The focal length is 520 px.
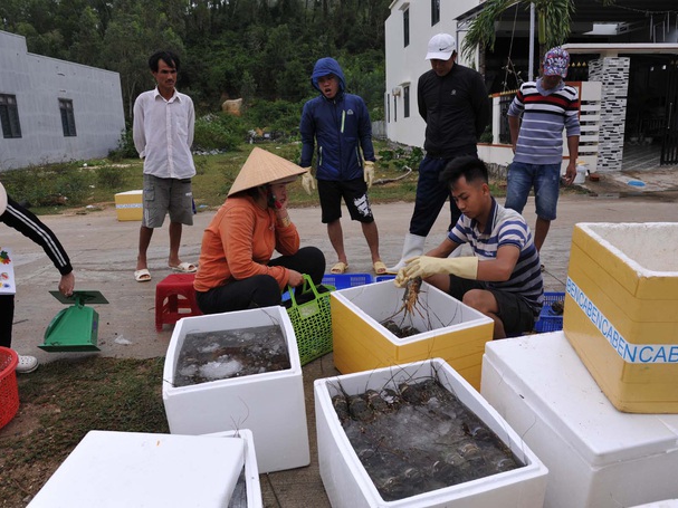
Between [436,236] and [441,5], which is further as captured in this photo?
[441,5]

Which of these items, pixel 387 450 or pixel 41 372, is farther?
pixel 41 372

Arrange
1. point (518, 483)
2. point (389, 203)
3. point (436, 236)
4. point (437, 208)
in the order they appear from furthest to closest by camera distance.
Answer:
point (389, 203) > point (436, 236) > point (437, 208) > point (518, 483)

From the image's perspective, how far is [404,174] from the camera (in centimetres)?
1249

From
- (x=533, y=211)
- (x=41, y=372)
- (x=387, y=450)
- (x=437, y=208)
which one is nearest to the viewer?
(x=387, y=450)

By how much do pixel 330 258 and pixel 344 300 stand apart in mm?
2625

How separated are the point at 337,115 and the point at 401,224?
2855mm

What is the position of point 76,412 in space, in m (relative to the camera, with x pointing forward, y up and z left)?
(2.65, -0.80, 1.32)

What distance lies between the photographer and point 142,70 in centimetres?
3191

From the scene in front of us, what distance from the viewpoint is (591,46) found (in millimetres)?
9612

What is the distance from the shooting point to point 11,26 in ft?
141

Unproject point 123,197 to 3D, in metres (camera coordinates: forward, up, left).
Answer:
(8.20, 0.89, 3.36)

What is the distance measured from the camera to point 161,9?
4484cm

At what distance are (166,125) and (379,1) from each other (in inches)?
1882

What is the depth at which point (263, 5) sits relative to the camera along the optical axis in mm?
50325

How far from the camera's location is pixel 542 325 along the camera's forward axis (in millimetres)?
3034

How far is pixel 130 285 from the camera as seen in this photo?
472cm

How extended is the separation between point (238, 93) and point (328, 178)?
39097 millimetres

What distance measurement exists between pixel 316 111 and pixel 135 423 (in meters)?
2.90

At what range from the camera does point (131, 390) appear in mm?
2818

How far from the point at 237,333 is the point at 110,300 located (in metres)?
2.23

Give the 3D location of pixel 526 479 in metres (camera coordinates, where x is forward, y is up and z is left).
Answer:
(1.41, -0.61, -0.51)

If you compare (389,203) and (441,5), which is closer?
(389,203)
